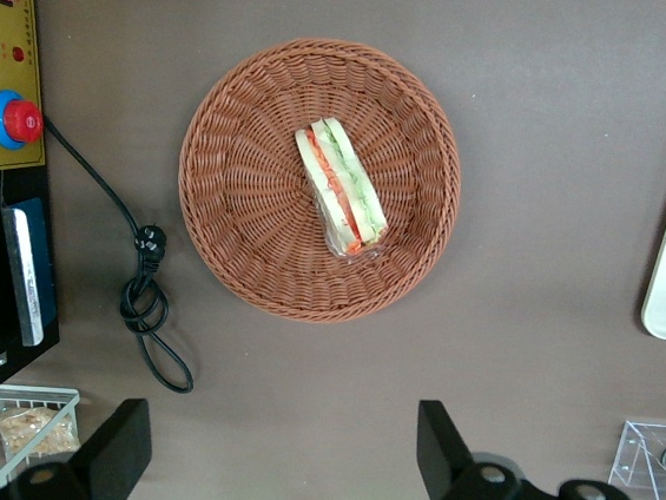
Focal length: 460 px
[request] Please estimate how far the basket at <237, 197> lies from point <92, 182>. (in mm) Roughly is fine. Just the number.
[reply] 178
[request] Which is nearer to the camera, would you say: the basket at <237, 197> or point <44, 469>?
[reply] point <44, 469>
[request] How far does point <55, 297> lie from the point of view of this shot? (in mm) Roughly is fine. Just the number.
[reply] 575
